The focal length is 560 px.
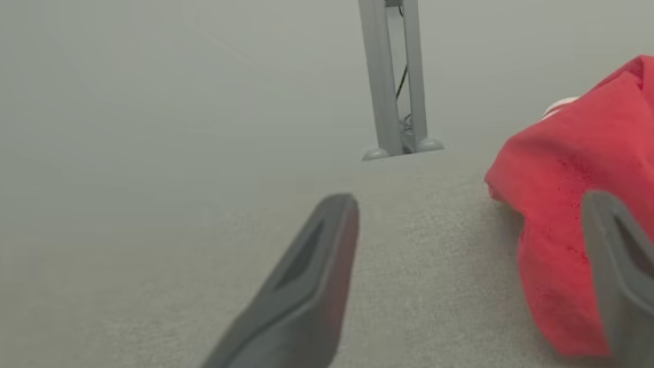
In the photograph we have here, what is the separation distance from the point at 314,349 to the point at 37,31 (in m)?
0.736

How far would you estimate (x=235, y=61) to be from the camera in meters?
0.732

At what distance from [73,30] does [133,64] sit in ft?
0.226

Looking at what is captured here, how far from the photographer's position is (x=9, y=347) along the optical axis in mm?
333

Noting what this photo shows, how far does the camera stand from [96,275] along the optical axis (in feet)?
1.249

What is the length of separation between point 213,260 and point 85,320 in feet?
0.232

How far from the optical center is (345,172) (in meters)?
0.461

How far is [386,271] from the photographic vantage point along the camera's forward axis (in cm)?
31.9

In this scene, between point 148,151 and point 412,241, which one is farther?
point 148,151

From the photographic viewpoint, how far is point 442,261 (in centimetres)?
31.6

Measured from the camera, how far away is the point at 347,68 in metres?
0.732

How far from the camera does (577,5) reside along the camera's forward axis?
688mm

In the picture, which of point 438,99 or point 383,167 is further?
point 438,99

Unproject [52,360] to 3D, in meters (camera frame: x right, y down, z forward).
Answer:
(-0.130, 0.086, 0.315)

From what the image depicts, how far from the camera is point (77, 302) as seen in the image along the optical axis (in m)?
0.359

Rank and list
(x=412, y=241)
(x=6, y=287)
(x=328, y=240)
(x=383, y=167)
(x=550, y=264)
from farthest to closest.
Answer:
(x=383, y=167), (x=6, y=287), (x=412, y=241), (x=550, y=264), (x=328, y=240)

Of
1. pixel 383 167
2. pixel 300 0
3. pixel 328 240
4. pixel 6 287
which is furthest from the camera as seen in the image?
pixel 300 0

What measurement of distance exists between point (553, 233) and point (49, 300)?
0.287m

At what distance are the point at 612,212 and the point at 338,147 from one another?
0.697 metres

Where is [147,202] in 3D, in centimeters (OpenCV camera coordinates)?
(-22.6, 2.3, 81.9)

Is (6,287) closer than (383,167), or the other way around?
(6,287)

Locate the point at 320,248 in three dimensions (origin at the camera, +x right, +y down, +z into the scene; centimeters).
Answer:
(-0.1, 1.0, 9.3)

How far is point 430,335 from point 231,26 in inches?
21.21
